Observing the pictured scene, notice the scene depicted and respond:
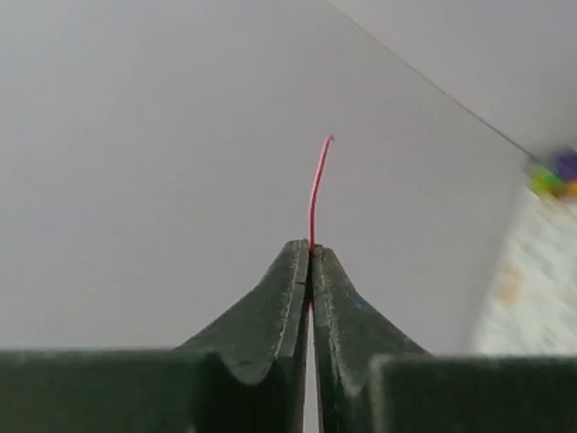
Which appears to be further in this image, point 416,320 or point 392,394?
point 416,320

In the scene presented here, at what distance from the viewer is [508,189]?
0.964 m

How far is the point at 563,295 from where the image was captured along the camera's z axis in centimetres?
74.7

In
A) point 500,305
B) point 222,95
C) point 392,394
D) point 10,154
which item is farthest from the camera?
point 500,305

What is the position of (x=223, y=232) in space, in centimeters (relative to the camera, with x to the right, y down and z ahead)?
(-8.7, 2.0, 75.5)

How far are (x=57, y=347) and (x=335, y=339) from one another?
0.646m

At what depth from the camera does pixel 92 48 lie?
0.736 metres

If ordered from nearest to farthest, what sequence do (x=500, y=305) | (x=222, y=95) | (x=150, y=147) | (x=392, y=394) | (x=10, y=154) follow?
1. (x=392, y=394)
2. (x=10, y=154)
3. (x=150, y=147)
4. (x=222, y=95)
5. (x=500, y=305)

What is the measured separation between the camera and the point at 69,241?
68.1 centimetres

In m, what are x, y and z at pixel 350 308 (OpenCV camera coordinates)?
(0.011, 0.016, 0.097)

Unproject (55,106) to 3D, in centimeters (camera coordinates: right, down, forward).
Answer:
(-29.3, -13.9, 70.5)

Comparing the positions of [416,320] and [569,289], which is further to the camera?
[416,320]

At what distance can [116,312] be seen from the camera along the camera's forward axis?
2.250 ft

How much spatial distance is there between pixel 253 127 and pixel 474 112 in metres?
0.425

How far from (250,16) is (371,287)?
45.0 cm

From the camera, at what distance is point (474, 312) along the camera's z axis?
2.906 feet

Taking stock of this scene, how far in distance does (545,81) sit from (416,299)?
398 millimetres

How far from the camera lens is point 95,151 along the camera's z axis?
28.04 inches

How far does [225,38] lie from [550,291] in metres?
0.597

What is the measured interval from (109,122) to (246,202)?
0.209 m

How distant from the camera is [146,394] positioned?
0.109ft

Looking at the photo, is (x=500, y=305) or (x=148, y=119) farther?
(x=500, y=305)

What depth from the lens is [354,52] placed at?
2.943 feet
